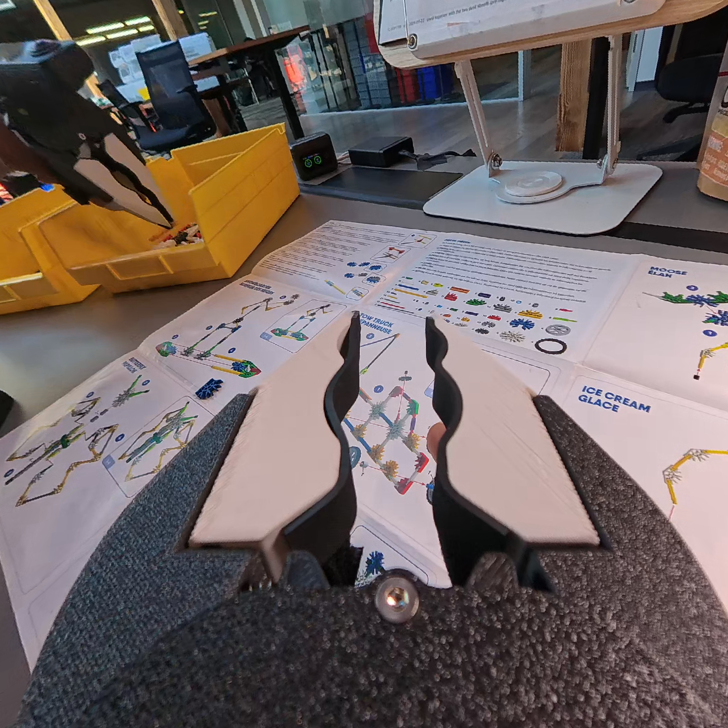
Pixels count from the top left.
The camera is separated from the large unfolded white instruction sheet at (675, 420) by 182 mm.
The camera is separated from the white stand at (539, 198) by 387 mm.
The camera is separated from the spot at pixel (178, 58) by 3157 mm.
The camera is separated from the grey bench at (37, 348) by 465 mm.
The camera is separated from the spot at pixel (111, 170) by 450 mm.
